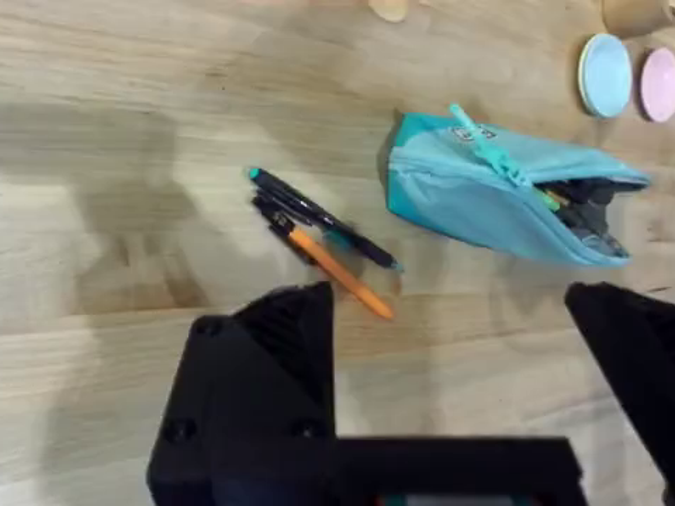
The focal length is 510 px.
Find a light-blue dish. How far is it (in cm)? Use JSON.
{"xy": [603, 68], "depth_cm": 51.1}
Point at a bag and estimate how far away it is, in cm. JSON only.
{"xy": [473, 174], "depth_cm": 33.1}
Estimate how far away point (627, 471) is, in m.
0.633
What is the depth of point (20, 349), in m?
0.276
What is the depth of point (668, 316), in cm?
17.8
